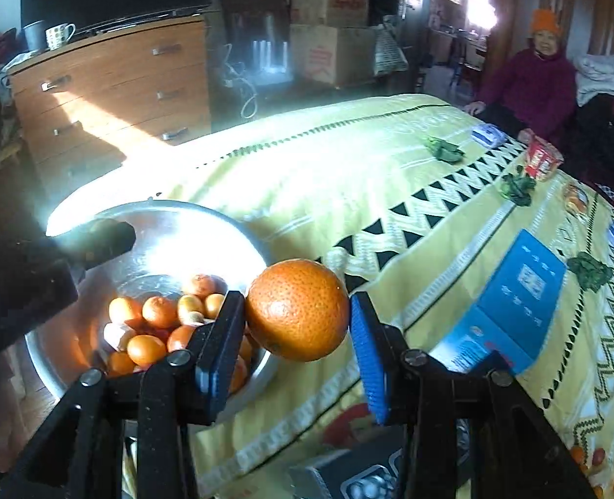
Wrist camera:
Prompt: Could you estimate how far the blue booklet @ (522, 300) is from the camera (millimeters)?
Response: About 226 millimeters from the camera.

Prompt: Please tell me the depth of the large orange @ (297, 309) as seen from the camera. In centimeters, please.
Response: Roughly 10.4 centimeters from the viewpoint.

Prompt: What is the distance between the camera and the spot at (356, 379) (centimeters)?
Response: The camera is 30.4 centimeters from the spot at (356, 379).

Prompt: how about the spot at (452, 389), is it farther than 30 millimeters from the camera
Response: yes

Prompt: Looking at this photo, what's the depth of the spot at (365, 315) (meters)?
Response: Depth: 0.100 meters.

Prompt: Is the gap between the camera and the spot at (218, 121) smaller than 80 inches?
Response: yes

